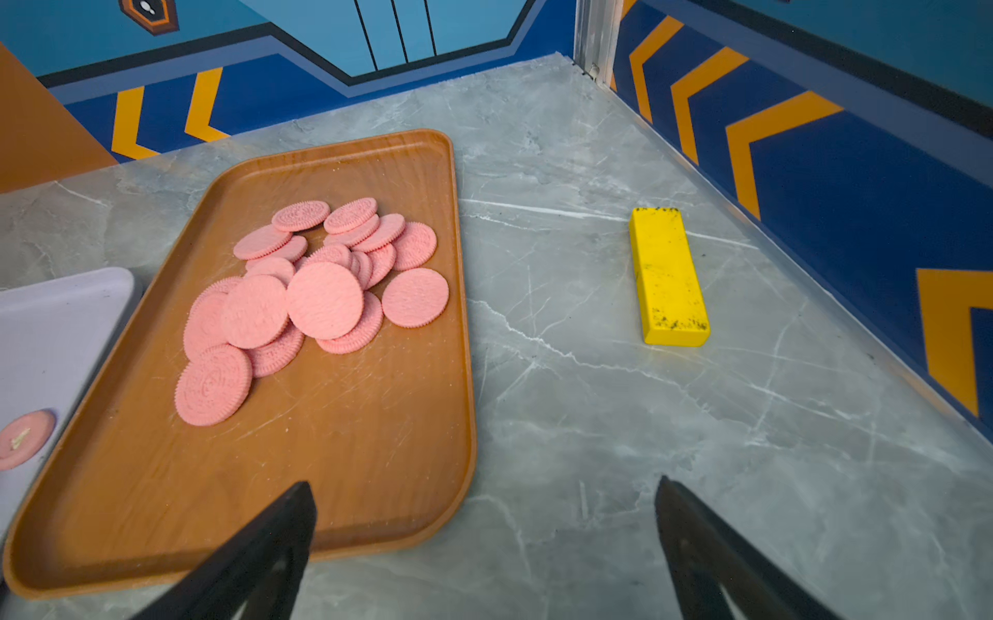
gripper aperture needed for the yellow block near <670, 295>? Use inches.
1.4

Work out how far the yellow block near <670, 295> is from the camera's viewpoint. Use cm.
19.5

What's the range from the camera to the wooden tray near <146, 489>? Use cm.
17.8

